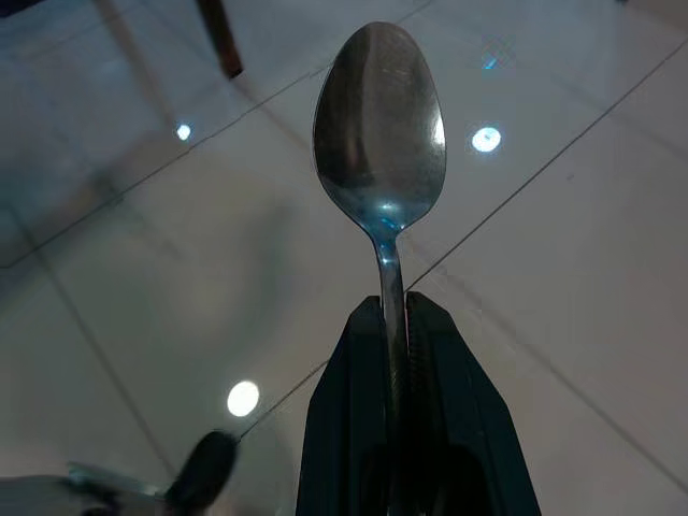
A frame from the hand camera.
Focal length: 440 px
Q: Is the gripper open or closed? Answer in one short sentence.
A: The gripper is closed on an object.
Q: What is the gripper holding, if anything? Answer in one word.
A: Spoon
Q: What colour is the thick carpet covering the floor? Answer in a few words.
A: No carpet; the floor is tiled.
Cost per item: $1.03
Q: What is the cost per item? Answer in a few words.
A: $1.03 per item
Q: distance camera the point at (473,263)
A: That's 790 mm.
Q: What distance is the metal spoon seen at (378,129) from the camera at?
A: About 120 mm from the camera.
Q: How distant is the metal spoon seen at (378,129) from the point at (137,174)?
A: 933 mm or so.
